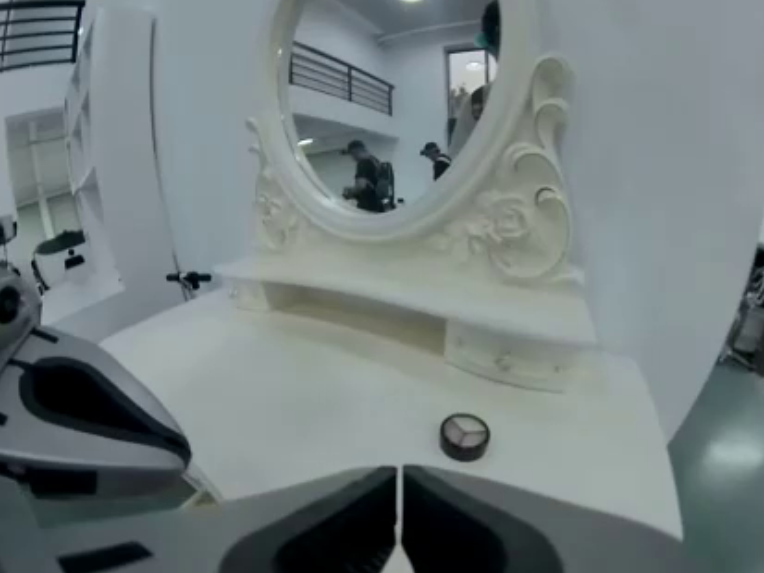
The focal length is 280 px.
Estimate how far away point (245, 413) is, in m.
0.296
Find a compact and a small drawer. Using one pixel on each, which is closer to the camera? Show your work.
Compact: pixel (463, 435), depth ≈ 25.2 cm
Small drawer: pixel (500, 353), depth ≈ 32.8 cm
Compare the depths: 25.2 < 32.8
Closer to the camera: compact
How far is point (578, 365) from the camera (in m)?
0.304
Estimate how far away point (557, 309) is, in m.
0.339
